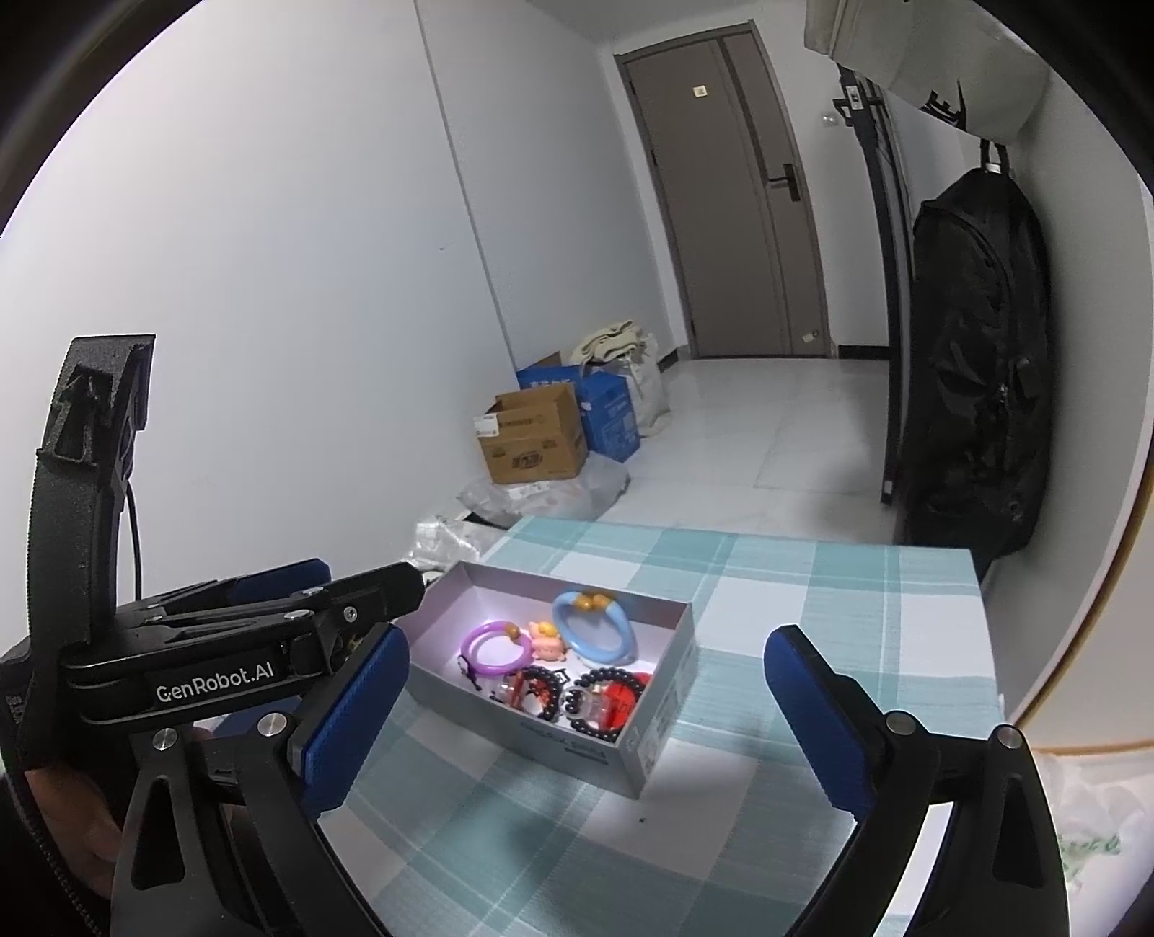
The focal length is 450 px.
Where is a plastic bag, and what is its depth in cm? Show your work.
Location: (586, 496)
Edge pixels: (476, 513), (628, 478)
Size in the image = sqrt((628 - 476)^2 + (513 - 478)^2) = 156 px
True size ≈ 45.5 cm
Depth = focal length * true size / size in the image = 450 * 45.5 / 156 = 131.2 cm
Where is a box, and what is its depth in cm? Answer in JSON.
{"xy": [470, 597], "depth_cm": 33.4}
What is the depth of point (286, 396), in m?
0.805
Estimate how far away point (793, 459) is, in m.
1.285
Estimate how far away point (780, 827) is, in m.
0.158
